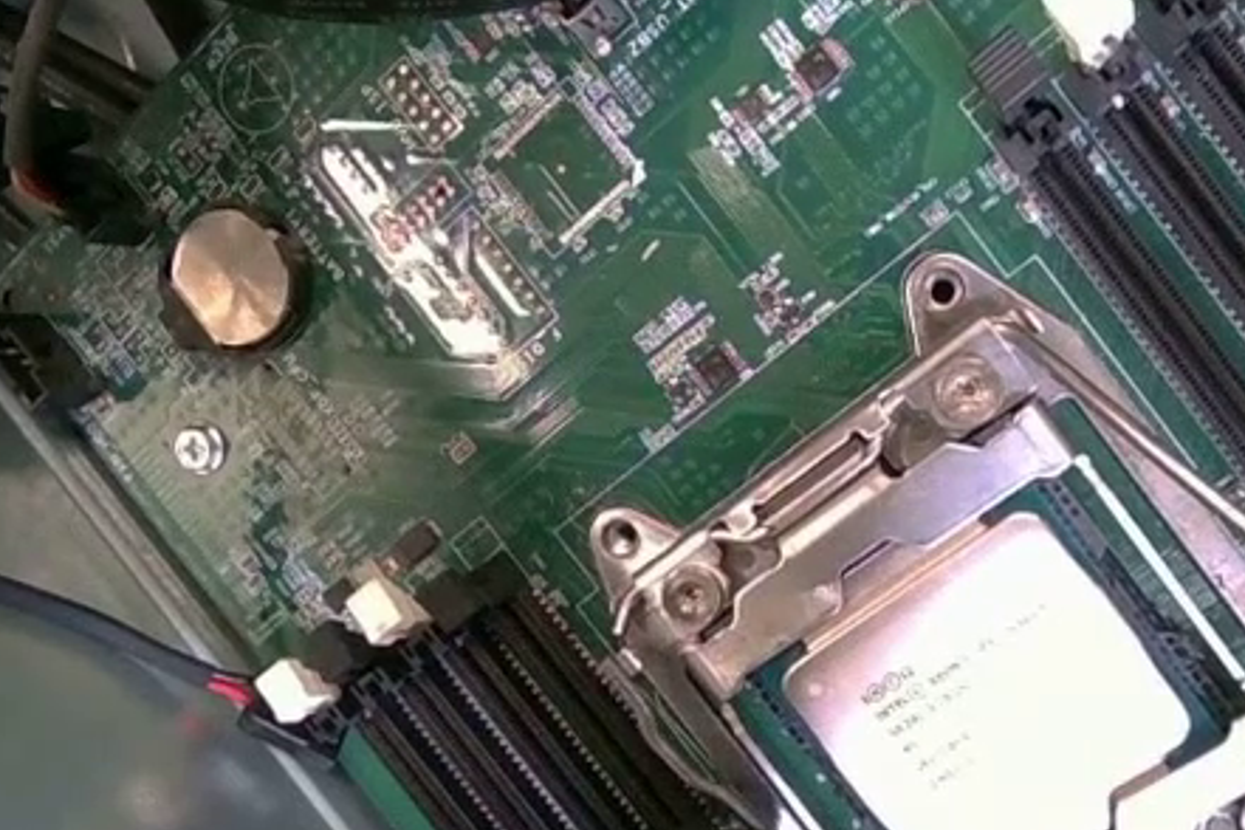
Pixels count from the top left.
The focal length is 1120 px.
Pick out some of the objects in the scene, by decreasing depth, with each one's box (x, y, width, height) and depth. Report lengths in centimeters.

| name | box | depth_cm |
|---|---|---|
| silver screw | [172, 426, 57, 51] | 17.8 |
| silver screw | [663, 567, 60, 60] | 15.9 |
| silver screw | [932, 356, 73, 76] | 14.4 |

